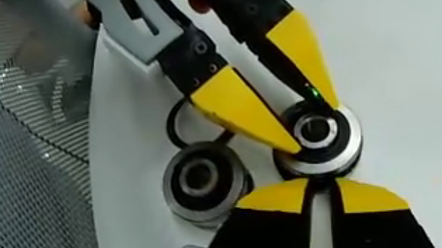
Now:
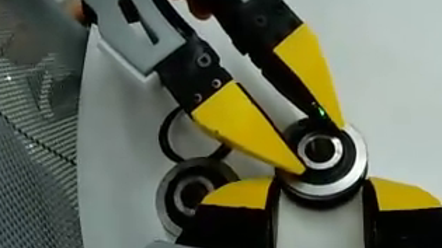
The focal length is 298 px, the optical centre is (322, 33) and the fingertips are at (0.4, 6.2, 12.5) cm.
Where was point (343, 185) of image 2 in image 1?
[338, 163]
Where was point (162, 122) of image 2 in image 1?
[168, 113]
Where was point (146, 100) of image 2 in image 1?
[151, 90]
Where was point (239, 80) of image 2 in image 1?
[234, 65]
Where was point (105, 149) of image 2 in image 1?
[115, 140]
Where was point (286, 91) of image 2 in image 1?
[282, 75]
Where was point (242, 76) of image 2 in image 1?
[238, 62]
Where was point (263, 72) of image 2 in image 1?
[259, 58]
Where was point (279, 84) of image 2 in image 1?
[275, 69]
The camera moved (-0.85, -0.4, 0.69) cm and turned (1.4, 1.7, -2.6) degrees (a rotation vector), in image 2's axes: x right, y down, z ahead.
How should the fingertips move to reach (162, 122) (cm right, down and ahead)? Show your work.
In image 1: (168, 113)
Lens distortion: too large to triangulate
Estimated depth: about 15.5 cm
Right of the camera: about -9.7 cm
Down from the camera: about 5.4 cm
From the fingertips = (right, down, depth) - fingertips = (-9.7, 5.4, 15.5) - (0.4, 6.2, 12.5) = (-10.1, -0.8, 3.0) cm
Between the fingers? no
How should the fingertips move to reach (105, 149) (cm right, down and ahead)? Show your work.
In image 1: (115, 140)
Lens distortion: too large to triangulate
Estimated depth: about 13.5 cm
Right of the camera: about -13.1 cm
Down from the camera: about 7.1 cm
From the fingertips = (right, down, depth) - fingertips = (-13.1, 7.1, 13.5) - (0.4, 6.2, 12.5) = (-13.5, 0.9, 1.0) cm
Between the fingers? no
